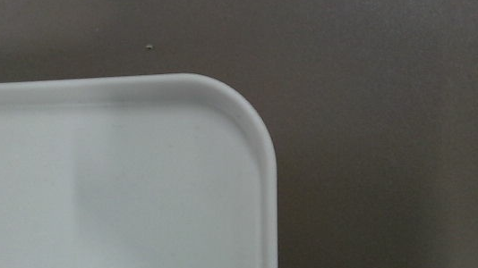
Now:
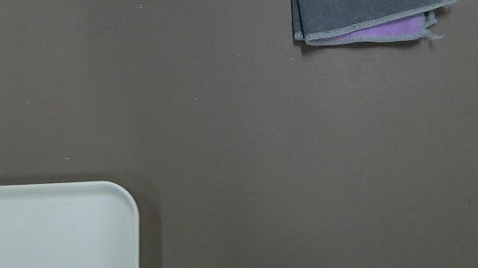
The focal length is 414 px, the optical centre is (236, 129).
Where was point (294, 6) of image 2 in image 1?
out of view
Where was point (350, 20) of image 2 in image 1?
out of view
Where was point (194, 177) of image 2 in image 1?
[397, 85]
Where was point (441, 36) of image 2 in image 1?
out of view
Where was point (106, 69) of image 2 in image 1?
out of view
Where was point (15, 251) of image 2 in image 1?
[63, 205]
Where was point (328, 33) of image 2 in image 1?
out of view
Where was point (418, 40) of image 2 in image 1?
out of view
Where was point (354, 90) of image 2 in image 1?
out of view
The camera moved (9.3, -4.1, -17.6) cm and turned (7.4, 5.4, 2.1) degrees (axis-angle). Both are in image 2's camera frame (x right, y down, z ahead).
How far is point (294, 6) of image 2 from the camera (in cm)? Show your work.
In image 1: out of view, so can't triangulate
Depth ≈ 38.1 cm
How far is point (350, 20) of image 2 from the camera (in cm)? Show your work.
In image 1: out of view, so can't triangulate
Depth ≈ 36.4 cm
